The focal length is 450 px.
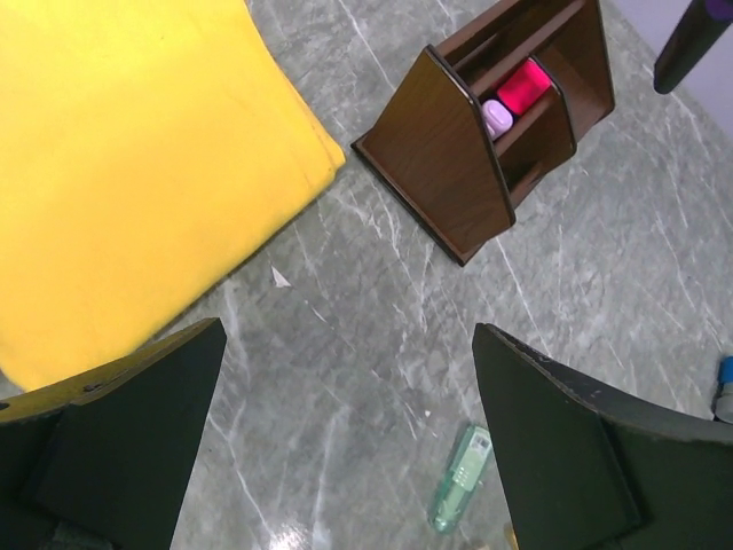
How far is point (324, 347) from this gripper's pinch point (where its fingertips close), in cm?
20.8

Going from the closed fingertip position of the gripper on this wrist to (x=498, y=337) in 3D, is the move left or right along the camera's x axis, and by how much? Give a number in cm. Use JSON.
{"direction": "right", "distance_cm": 4.3}

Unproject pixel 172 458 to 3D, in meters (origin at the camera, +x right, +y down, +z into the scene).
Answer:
(-0.048, 0.045, 0.112)

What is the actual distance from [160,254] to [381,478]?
0.230m

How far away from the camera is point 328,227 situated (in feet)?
1.241

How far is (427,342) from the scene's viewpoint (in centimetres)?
38.3

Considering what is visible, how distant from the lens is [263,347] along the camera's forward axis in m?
0.337

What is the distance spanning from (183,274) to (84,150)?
0.106 meters

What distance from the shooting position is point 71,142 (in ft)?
0.973

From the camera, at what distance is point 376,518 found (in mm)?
334

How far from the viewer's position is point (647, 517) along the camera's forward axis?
0.201 feet

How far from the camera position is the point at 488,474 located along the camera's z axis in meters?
0.372

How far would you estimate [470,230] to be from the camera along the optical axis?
0.366 metres

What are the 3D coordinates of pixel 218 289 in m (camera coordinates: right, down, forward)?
(-0.110, 0.009, 0.336)

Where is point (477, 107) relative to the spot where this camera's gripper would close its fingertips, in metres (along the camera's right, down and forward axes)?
(0.077, -0.127, 0.136)

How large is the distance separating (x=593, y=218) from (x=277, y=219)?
34.9 centimetres

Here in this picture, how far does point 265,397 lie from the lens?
0.329 meters

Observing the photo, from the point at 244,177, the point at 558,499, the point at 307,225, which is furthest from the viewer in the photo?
the point at 307,225

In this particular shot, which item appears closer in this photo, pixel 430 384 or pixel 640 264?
pixel 430 384

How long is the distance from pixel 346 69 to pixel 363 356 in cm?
27.0

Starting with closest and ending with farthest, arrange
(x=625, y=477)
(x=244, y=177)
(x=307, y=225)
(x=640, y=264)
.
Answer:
(x=625, y=477) < (x=244, y=177) < (x=307, y=225) < (x=640, y=264)

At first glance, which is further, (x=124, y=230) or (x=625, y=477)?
(x=124, y=230)

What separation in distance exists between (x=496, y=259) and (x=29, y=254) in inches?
14.42

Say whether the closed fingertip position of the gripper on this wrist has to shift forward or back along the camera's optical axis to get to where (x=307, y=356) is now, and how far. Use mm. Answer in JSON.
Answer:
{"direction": "forward", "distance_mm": 197}

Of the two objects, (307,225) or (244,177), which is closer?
(244,177)

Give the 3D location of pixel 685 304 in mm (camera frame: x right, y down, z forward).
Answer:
(362, 30, 501)

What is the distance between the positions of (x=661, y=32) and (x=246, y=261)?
64.8 centimetres
